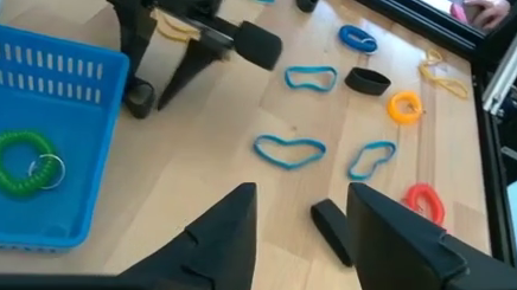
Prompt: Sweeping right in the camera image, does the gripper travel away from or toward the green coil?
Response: Away from.

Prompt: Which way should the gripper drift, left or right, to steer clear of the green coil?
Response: Right.

